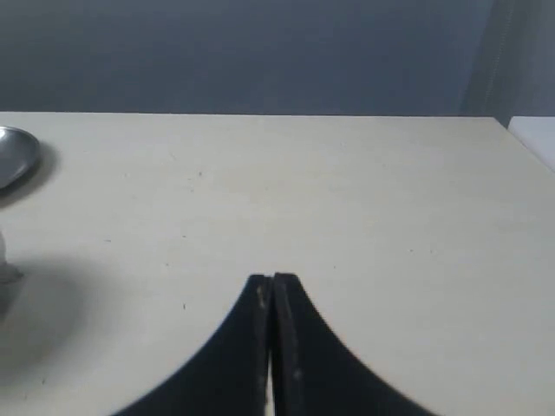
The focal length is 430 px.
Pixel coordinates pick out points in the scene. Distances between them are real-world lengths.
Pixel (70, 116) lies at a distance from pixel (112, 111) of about 26.1 cm.
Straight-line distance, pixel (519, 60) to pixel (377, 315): 78.7 cm.
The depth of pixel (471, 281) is 38.1 cm.
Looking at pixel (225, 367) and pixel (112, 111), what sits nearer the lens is pixel (225, 367).
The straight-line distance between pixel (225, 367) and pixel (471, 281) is 36.1 cm.
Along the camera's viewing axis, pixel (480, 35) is 88.7 cm out.
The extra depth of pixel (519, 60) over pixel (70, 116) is 25.3 cm.
